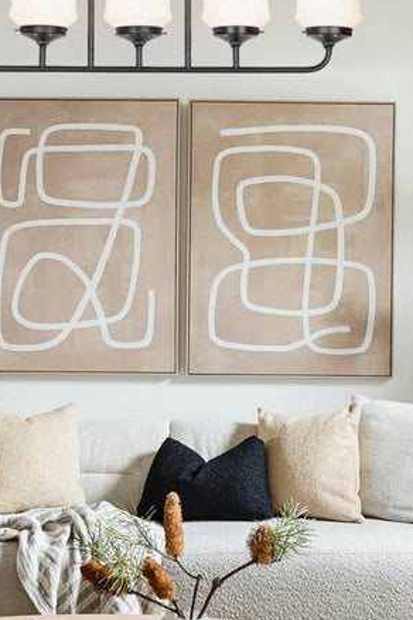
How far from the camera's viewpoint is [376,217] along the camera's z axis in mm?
4121

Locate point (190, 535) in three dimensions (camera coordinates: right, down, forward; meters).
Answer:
(-0.05, 0.73, 3.24)

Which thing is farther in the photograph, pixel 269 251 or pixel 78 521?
pixel 269 251

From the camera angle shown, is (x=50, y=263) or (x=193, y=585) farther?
(x=50, y=263)

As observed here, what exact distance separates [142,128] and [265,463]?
1.46 metres

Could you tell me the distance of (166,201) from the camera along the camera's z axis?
4109 mm

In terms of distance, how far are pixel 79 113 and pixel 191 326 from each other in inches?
38.0

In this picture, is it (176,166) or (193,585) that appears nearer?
(193,585)

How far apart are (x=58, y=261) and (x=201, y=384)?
0.77 m

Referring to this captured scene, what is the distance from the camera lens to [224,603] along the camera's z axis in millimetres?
3053

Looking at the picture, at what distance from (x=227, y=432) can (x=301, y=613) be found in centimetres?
95

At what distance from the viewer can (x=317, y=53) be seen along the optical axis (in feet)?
13.6

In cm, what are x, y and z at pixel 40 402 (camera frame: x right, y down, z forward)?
(-68, 38, 414)

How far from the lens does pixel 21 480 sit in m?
3.52

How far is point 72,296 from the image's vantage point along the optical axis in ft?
13.5

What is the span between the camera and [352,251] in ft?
13.5

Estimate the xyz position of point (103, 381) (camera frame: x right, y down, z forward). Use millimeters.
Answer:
(-421, 294, 4145)

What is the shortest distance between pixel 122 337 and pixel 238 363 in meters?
0.48

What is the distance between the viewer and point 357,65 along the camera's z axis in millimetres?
4167

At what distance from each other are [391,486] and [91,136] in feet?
5.97

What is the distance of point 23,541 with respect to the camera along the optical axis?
3095 millimetres
